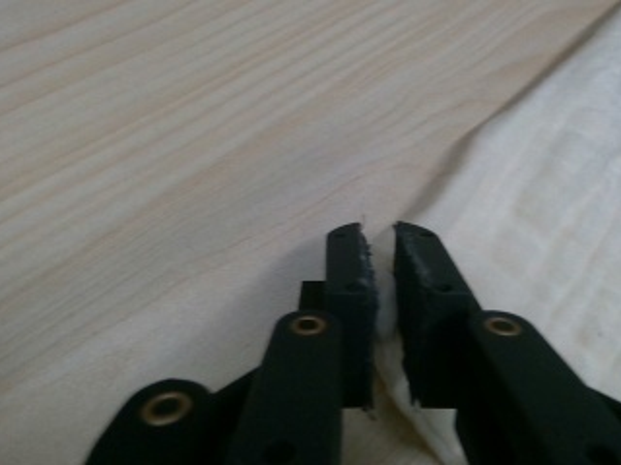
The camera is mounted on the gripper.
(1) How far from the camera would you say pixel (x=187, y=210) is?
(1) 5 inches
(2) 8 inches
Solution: (1)
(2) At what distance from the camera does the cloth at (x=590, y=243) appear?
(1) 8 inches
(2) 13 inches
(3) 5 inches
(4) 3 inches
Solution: (3)
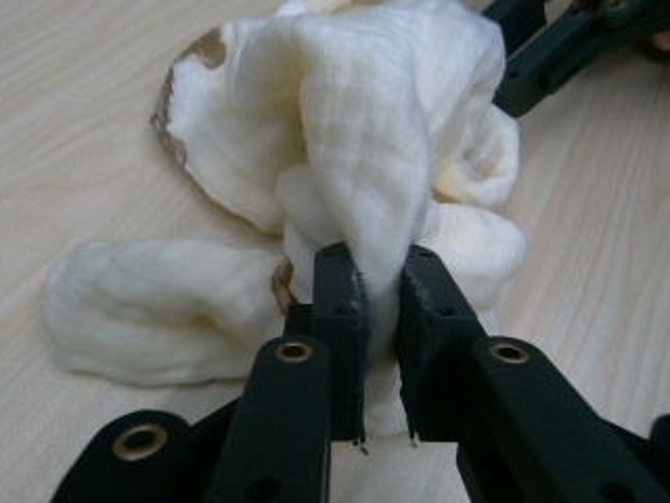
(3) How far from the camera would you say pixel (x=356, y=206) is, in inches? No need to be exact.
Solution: 4 inches.
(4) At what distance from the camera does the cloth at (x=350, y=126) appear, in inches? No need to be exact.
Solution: 4 inches.
